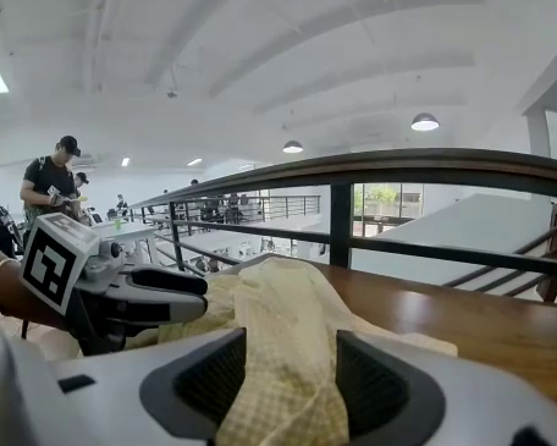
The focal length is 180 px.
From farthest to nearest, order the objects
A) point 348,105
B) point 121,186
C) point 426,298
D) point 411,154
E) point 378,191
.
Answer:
point 378,191, point 121,186, point 348,105, point 411,154, point 426,298

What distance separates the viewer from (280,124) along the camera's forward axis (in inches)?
229.31

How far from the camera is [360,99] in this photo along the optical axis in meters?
4.171

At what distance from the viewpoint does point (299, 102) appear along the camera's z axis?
460.6 centimetres

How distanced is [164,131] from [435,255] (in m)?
5.374

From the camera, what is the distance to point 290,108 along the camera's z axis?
4.922 m

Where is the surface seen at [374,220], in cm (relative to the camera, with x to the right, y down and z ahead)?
(430.1, -16.4, 768.0)

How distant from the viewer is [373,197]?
761.3cm

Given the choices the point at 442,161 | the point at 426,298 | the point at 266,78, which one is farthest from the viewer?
the point at 266,78

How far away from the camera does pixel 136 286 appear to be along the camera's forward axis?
15.6 centimetres

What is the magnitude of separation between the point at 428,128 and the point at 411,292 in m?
4.095

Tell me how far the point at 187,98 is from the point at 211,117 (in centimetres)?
83.3

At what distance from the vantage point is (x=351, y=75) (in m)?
3.418

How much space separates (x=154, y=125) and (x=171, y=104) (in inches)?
25.35

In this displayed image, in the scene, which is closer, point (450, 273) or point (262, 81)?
point (450, 273)

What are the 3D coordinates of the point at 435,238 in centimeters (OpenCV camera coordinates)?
(143.8, 11.8, 136.2)

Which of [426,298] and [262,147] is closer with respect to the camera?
[426,298]

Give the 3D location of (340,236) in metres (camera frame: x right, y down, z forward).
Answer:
(0.177, 0.037, 0.510)

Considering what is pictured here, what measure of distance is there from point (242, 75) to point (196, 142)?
2073 mm

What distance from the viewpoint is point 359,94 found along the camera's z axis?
3990 mm

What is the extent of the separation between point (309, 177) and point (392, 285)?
0.371m

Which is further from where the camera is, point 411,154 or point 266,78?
point 266,78

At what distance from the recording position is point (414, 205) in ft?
21.152
